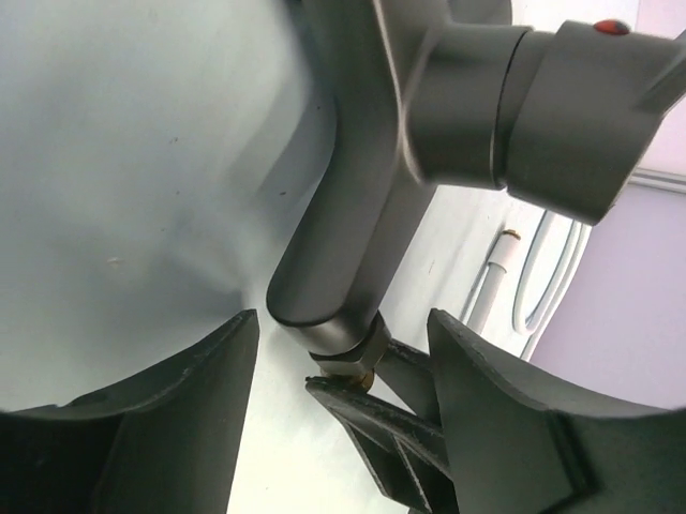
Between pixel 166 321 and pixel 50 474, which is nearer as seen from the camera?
pixel 50 474

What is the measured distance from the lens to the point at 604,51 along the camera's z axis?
0.109 m

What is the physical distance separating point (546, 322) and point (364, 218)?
2.310 ft

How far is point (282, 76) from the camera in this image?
131 mm

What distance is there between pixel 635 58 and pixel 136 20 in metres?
0.122

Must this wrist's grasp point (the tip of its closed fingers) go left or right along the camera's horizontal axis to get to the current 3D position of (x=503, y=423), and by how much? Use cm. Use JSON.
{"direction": "right", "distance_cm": 3.1}

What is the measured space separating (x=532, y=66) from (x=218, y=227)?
0.103 m

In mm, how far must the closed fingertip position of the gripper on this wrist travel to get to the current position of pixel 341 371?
29

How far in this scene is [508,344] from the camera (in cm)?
58.5

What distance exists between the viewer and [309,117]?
0.146 metres

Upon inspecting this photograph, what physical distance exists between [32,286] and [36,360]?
2.0cm

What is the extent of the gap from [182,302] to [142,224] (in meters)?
0.029

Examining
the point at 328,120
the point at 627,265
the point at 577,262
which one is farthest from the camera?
the point at 627,265

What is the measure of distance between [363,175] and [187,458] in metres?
0.091

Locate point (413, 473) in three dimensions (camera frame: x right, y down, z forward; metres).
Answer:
(0.030, 0.096, 0.187)

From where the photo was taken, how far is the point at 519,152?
0.120 m

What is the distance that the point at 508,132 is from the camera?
12.0 cm

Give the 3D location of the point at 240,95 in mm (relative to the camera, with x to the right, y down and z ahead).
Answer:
(-31, -48, 122)

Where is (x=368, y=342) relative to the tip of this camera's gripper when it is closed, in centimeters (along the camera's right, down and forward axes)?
(1.0, 1.3, 0.7)

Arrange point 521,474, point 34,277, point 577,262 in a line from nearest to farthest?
point 521,474 → point 34,277 → point 577,262

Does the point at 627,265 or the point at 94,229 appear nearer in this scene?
the point at 94,229

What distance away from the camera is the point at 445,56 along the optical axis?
124mm

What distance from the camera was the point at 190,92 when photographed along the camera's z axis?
10.9cm

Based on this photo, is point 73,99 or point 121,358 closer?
point 73,99

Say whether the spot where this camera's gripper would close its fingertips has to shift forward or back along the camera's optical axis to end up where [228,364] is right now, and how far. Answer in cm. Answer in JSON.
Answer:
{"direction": "back", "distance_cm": 3.7}

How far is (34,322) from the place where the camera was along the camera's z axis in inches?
3.84

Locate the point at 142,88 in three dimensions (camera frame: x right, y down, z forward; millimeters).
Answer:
(-49, -41, 100)
